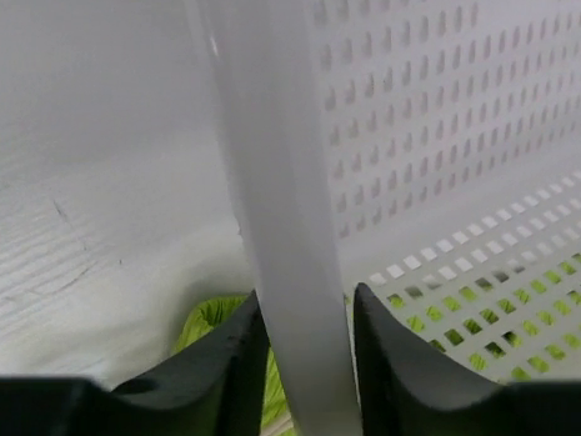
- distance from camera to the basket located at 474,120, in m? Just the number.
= 0.240
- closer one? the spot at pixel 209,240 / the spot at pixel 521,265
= spot at pixel 209,240
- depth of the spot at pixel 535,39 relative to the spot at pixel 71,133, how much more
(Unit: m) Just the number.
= 0.077
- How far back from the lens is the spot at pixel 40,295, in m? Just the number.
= 0.174
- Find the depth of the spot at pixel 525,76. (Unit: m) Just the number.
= 0.242
